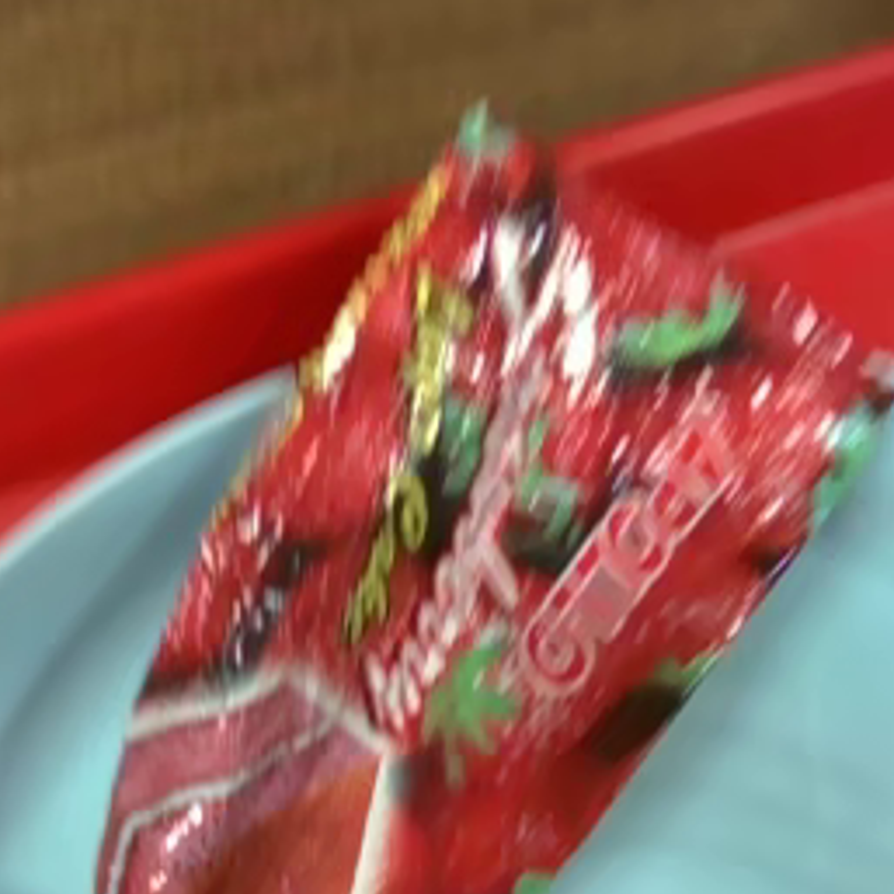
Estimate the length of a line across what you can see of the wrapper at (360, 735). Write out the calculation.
Real size ≈ 4.5 cm
Edge pixels: (175, 613), (558, 866)
Size in pixels = √((558 − 175)² + (866 − 613)²) = 459 px
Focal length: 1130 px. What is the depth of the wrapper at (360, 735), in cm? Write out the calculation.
Distance from the camera = focal length × real size ÷ size in pixels = 1130 × 4.5 ÷ 459 = 11.1 cm
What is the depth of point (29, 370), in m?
0.126
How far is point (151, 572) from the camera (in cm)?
11.9
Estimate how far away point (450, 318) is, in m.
0.115
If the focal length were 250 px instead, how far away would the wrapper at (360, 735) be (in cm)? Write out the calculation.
Distance from the camera = focal length × real size ÷ size in pixels = 250 × 4.5 ÷ 459 = 2.5 cm
